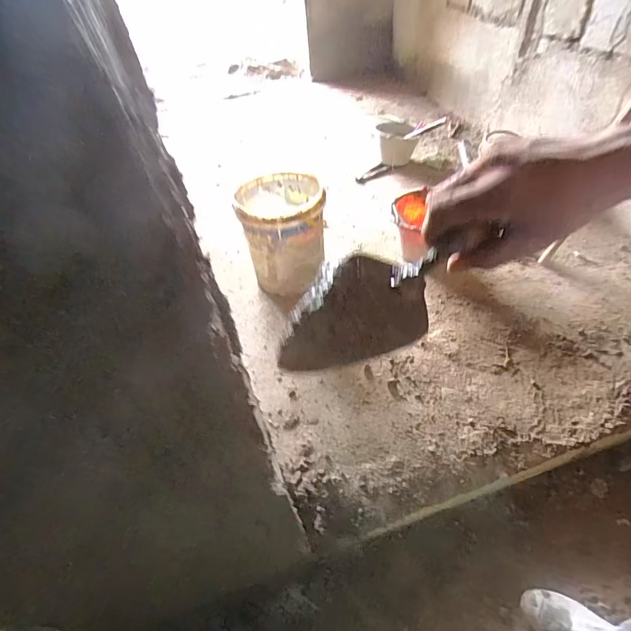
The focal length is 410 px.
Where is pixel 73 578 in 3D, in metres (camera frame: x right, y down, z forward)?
(-0.523, 0.568, 0.877)

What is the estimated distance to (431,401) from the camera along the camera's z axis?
3.979 feet

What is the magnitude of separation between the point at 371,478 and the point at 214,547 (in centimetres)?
43.9

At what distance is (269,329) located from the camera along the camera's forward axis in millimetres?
1497

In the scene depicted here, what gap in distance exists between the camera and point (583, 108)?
177.5 cm

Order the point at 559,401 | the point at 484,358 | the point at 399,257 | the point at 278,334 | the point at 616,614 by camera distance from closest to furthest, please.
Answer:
the point at 616,614 < the point at 559,401 < the point at 484,358 < the point at 278,334 < the point at 399,257

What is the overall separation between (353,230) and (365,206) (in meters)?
0.222

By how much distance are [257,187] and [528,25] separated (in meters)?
1.746

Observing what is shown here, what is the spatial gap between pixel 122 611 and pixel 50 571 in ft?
0.609

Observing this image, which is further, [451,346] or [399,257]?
[399,257]

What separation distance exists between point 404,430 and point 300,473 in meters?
0.316

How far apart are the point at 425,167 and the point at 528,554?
6.379 feet

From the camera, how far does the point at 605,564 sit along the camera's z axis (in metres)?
1.042

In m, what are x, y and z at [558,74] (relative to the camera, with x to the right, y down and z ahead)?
(1.153, -1.141, 1.928)

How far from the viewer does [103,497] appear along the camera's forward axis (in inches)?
37.30

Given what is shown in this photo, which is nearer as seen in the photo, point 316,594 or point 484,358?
point 316,594

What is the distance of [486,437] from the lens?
44.45 inches

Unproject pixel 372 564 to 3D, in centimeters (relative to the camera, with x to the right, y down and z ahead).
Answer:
(15.1, 65.6, 107.0)

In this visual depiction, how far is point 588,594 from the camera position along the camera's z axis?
99.9cm

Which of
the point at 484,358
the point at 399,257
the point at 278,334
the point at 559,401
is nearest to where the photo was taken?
the point at 559,401

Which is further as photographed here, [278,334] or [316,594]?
[278,334]

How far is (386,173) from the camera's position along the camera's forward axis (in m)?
2.250

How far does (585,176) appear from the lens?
0.288 meters
